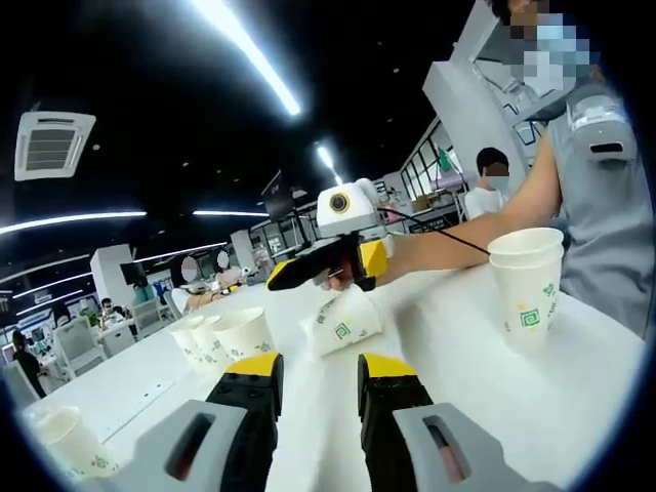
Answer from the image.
**please estimate depth for point x=260, y=376
Use centimeters.**
8.0

**At what distance from the camera does point x=354, y=276 appear, in centimeters?**
29.8

**Point x=362, y=211 vs point x=405, y=375: is the first one farther from the camera? Answer yes or no.**
Yes.

**From the camera, how far is point x=193, y=366, in centimeters?**
27.8

**Can you tell if point x=187, y=215 is closer to the camera than point x=333, y=435? Answer yes or no.**
No.

**What's the distance between point x=333, y=435 and point x=260, y=376, in centimeters?**
9.5

